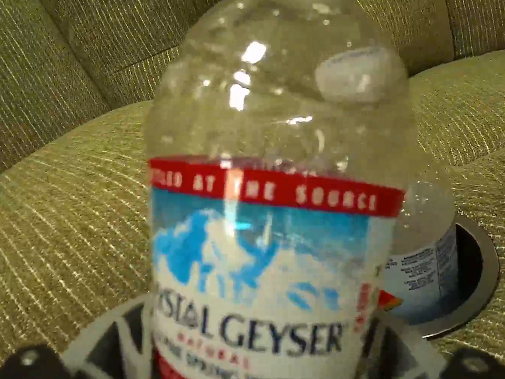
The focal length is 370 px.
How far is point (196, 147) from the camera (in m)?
0.082
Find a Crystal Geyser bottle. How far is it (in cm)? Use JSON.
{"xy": [279, 131], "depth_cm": 8.0}
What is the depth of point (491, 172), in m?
0.329
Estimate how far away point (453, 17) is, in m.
0.652
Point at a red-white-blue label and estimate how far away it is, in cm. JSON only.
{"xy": [270, 259], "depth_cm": 6.9}
